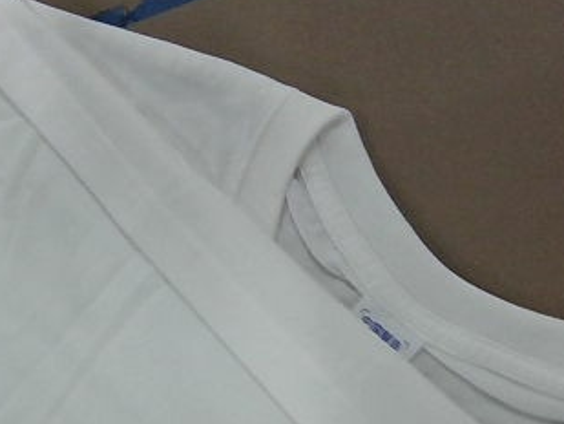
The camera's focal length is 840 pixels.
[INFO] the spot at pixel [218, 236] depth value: 344 millimeters
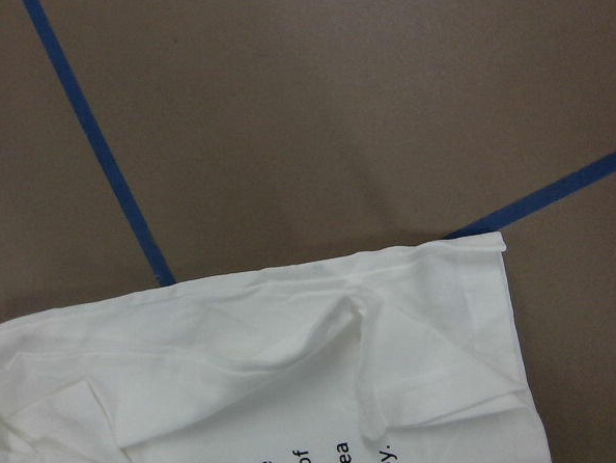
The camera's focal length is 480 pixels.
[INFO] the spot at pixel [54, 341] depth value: 286 millimeters
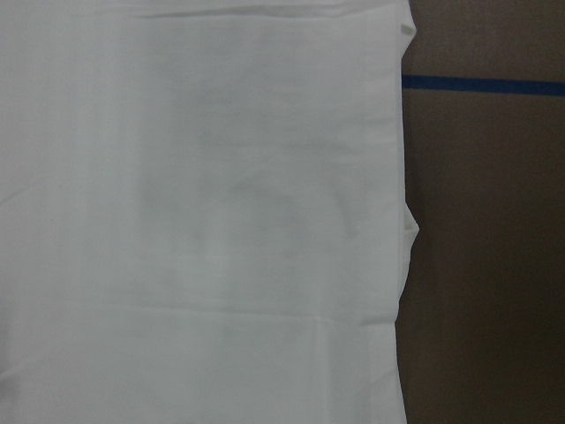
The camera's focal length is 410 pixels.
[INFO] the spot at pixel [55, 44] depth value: 329 millimeters
